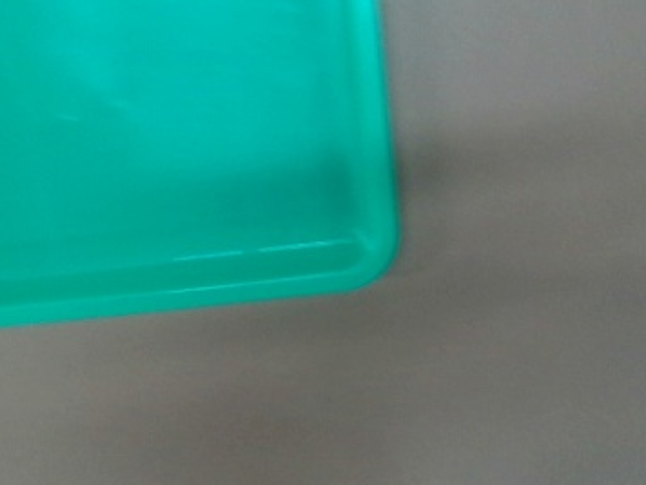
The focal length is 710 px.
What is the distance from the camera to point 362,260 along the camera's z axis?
0.456m

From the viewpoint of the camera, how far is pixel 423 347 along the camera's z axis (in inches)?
19.65

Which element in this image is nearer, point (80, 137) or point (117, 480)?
point (80, 137)

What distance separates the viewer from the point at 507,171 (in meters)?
0.459

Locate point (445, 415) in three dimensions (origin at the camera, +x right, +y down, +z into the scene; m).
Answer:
(0.091, 0.129, 0.515)

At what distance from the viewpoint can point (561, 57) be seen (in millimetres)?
437

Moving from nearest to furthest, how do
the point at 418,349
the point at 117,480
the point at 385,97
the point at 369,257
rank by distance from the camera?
1. the point at 385,97
2. the point at 369,257
3. the point at 418,349
4. the point at 117,480

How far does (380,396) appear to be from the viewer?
20.16 inches

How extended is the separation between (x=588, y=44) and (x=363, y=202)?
6.58 inches

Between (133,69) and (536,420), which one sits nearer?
(133,69)

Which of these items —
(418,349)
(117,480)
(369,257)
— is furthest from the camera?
(117,480)

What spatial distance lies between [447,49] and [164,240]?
22.1 centimetres

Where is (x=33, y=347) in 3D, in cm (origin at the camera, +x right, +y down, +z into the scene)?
(-21.0, 7.7, 50.9)

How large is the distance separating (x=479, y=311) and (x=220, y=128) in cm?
21.5

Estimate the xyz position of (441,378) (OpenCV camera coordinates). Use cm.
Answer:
(8.7, 10.0, 50.6)

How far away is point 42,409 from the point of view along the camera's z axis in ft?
1.721

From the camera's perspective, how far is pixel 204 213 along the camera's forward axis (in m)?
0.472

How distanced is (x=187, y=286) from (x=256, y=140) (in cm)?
10.5

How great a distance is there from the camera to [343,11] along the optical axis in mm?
424

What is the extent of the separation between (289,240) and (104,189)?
126 millimetres

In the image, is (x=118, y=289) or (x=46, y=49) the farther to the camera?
(x=118, y=289)

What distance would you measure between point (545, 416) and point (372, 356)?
139mm

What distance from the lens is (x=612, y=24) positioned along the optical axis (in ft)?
1.412
